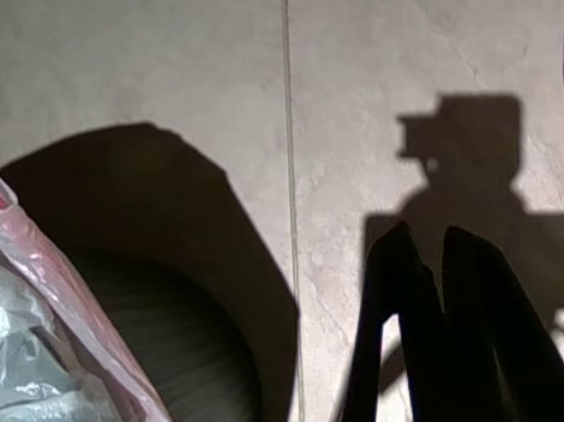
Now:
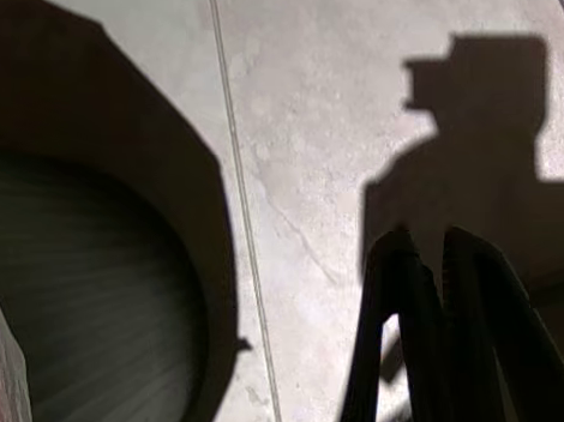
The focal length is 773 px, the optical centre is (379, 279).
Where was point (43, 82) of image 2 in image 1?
[133, 177]
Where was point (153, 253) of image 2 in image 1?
[218, 338]
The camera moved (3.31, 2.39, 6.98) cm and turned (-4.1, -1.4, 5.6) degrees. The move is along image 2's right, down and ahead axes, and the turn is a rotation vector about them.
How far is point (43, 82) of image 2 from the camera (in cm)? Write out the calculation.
In image 1: (133, 177)
Lens distortion: small
With the camera's turn undone = (133, 177) rotated by (4.1, 1.4, -5.6) degrees = (140, 145)
Shift in x = 140 - 43 = 97 px
Pixels from centre = 140 - 379 = -239 px
Depth = (focal length × move right - pixels from centre × move ahead) / shift = (773 × 3.31 - (-239) × 6.98) / 97 = (2558.63 - (-1668.22)) / 97 = 4226.85 / 97 = 43.6 cm
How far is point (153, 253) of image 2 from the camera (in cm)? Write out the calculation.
In image 1: (218, 338)
Lens distortion: small
With the camera's turn undone = (218, 338) rotated by (4.1, 1.4, -5.6) degrees = (242, 297)
Shift in x = 242 - 153 = 89 px
Pixels from centre = 242 - 379 = -137 px
Depth = (focal length × move right - pixels from centre × move ahead) / shift = (773 × 3.31 - (-137) × 6.98) / 89 = (2558.63 - (-956.26)) / 89 = 3514.89 / 89 = 39.5 cm
